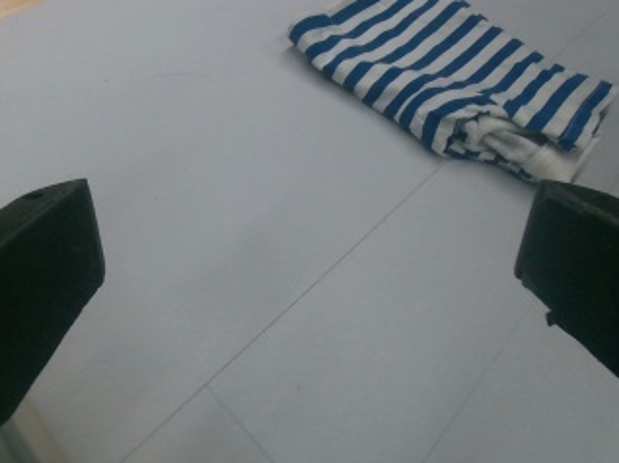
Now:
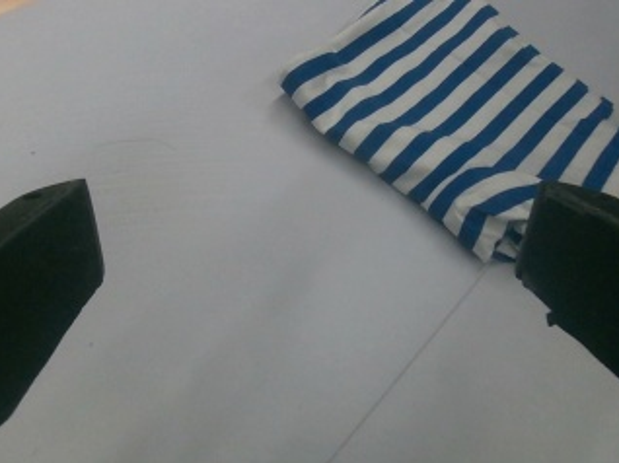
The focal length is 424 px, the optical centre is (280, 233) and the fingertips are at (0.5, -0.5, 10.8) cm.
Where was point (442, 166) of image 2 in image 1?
[408, 87]
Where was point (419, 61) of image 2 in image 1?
[394, 24]
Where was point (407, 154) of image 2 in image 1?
[383, 80]
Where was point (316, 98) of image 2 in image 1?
[315, 44]
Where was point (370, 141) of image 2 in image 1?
[355, 72]
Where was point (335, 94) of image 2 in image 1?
[329, 43]
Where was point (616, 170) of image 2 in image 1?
[538, 93]
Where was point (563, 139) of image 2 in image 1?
[503, 76]
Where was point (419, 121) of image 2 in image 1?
[393, 63]
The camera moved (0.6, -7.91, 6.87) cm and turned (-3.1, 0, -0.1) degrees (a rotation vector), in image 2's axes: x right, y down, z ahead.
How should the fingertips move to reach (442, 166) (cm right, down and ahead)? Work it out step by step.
Match in image 1: (408, 87)
Lens distortion: small
Without the rotation = (408, 87) rotated by (3.1, 0, 0.1) degrees = (411, 61)
Shift in y = 61 - 166 = -105 px
Pixels from centre = 61 - 233 = -172 px
Depth = (focal length * move down - pixels from centre * move ahead) / shift = (424 * (-7.91) - (-172) * 6.87) / (-105) = (-3353.84 - (-1181.64)) / (-105) = -2172.2 / (-105) = 20.7 cm
Right of the camera = (x - centre x) * depth / focal length = (442 - 280) * 20.7 / 424 = 7.9 cm
Down from the camera = (y - centre y) * depth / focal length = (166 - 233) * 20.7 / 424 = -3.3 cm
Offset = (right, down, depth) - fingertips = (7.9, -3.3, 20.7) - (0.5, -0.5, 10.8) = (7.4, -2.8, 9.9) cm
Would the fingertips close on that exact spot? no
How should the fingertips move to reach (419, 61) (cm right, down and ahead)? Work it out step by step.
Match in image 1: (394, 24)
Lens distortion: small
Without the rotation = (394, 24) rotated by (3.1, 0, 0.1) degrees = (398, -5)
Shift in y = -5 - 61 = -66 px
Pixels from centre = -5 - 233 = -238 px
Depth = (focal length * move down - pixels from centre * move ahead) / shift = (424 * (-7.91) - (-238) * 6.87) / (-66) = (-3353.84 - (-1635.06)) / (-66) = -1718.78 / (-66) = 26.0 cm
Right of the camera = (x - centre x) * depth / focal length = (419 - 280) * 26.0 / 424 = 8.5 cm
Down from the camera = (y - centre y) * depth / focal length = (61 - 233) * 26.0 / 424 = -10.5 cm
Offset = (right, down, depth) - fingertips = (8.5, -10.5, 26.0) - (0.5, -0.5, 10.8) = (8.0, -10.0, 15.2) cm
Would the fingertips close on that exact spot? no
